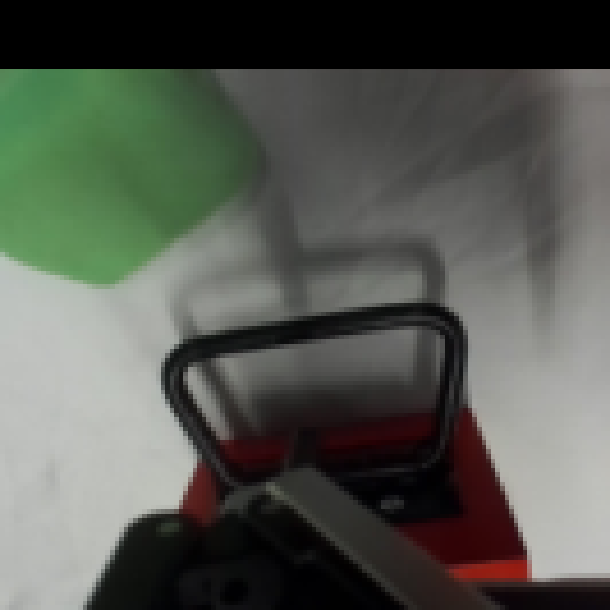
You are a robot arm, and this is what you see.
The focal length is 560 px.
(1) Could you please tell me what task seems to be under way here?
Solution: The gripper seems to be reaching for or handling the object in front of it, though the exact goal isn't clear.
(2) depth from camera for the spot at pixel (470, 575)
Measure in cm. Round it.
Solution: I'd say 15 cm.
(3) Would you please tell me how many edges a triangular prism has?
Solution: A triangular prism has nine edges.
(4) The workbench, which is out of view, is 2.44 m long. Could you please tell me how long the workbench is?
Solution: The workbench is 2.44 m long.
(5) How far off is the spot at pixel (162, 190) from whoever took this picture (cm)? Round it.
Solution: Roughly 17 cm from the viewpoint.
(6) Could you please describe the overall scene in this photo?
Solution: A red, box-like object with a black loop handle sits on a pale surface, with part of a dark gripper in front of it at the bottom of the view. A blurry green object appears at the upper left, and soft shadows fall across the surface.
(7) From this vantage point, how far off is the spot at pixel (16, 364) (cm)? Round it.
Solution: Approximately 23 cm.
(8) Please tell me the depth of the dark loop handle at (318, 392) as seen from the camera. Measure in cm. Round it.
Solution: Its depth is about 23 cm.
